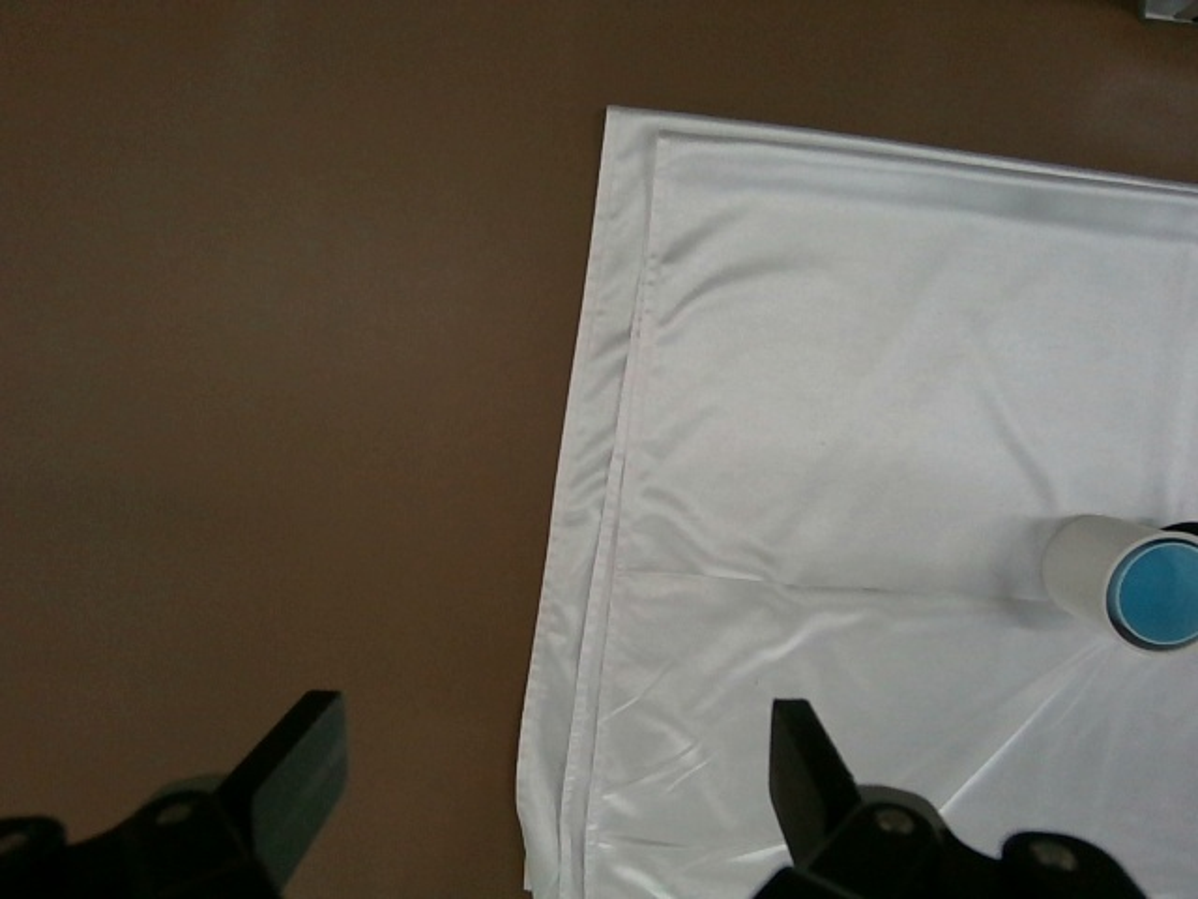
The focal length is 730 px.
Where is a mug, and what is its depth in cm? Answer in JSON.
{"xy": [1071, 560], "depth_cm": 57.1}
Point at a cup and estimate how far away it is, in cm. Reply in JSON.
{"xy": [1157, 596], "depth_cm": 52.2}
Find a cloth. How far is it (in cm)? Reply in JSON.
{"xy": [843, 375], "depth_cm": 59.1}
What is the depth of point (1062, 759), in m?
0.625
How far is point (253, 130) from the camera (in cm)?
57.8
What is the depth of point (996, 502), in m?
0.601
